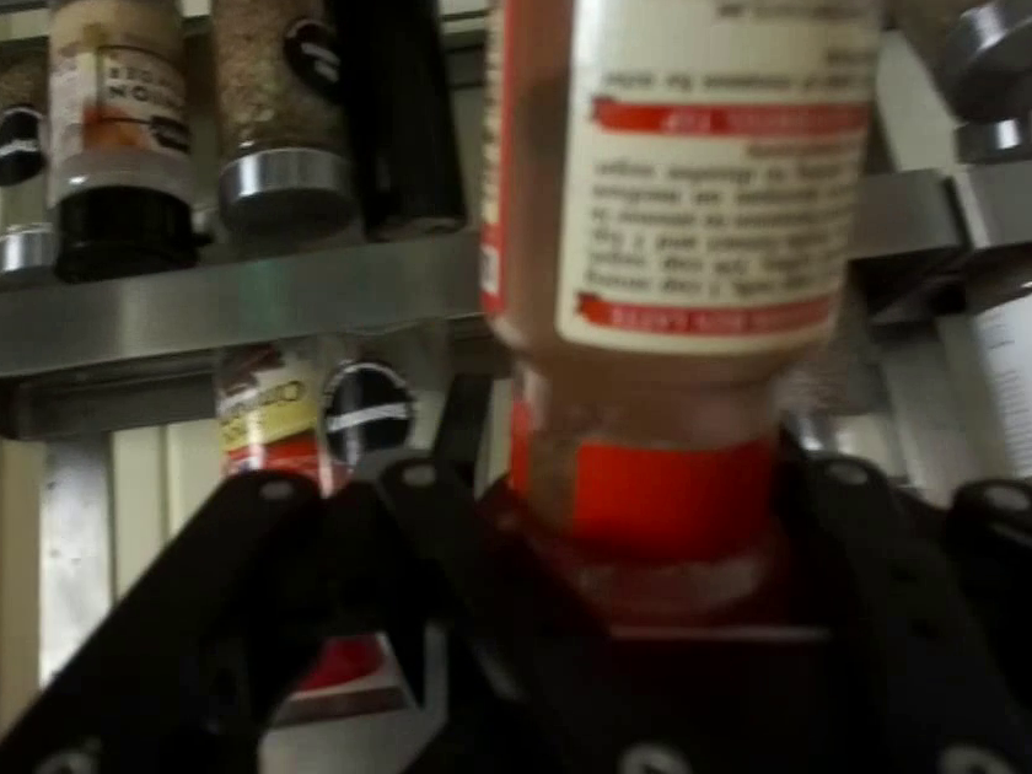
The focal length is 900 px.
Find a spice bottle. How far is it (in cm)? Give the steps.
Position in the image: (117, 44)
Endpoints: (53, 138), (188, 131)
Size in pixels = √((188 - 53)² + (138 - 131)²) = 135 px
True size ≈ 4.1 cm
Depth = focal length × true size / size in pixels = 900 × 4.1 / 135 = 27.3 cm
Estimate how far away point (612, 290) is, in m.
0.100
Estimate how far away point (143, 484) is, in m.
0.326
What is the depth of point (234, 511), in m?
0.115
